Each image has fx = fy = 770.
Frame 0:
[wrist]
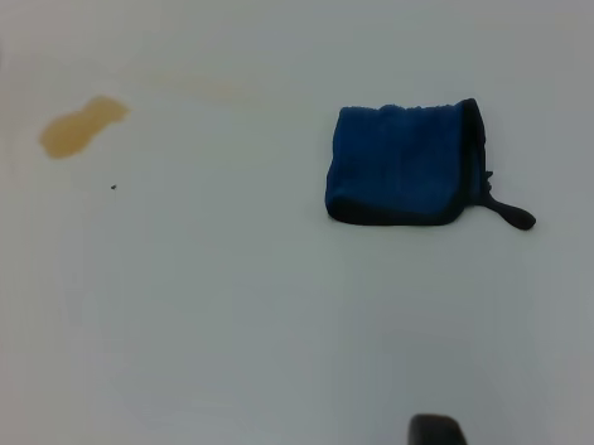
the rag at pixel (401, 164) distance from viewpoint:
58.8 cm
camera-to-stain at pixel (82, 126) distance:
63.7 cm
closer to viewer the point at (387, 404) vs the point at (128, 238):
the point at (387, 404)
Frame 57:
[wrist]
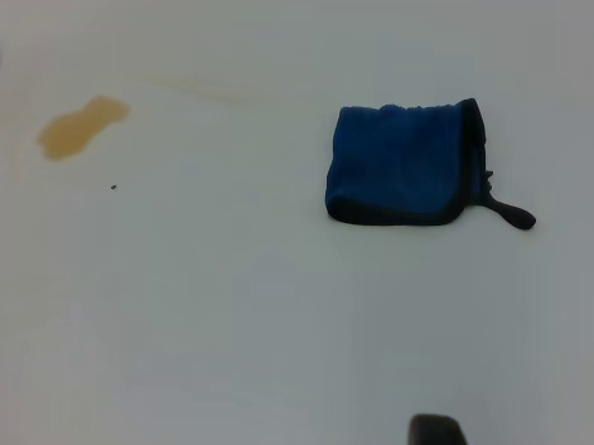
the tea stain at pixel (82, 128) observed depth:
63.6 cm
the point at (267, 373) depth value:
50.4 cm
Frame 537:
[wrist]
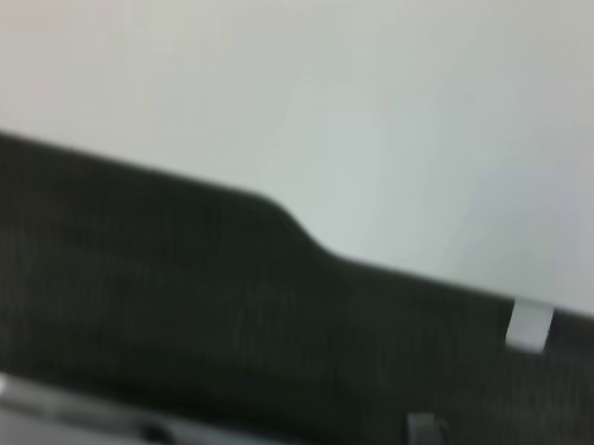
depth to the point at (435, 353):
135.9 cm
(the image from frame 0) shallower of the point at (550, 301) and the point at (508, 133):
the point at (550, 301)
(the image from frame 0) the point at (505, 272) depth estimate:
54.1 cm
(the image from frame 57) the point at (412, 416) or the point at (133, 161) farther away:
the point at (133, 161)
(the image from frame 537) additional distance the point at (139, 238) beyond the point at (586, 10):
96.7 cm
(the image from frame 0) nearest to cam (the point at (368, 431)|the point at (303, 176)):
the point at (368, 431)
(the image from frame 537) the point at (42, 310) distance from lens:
142.3 cm
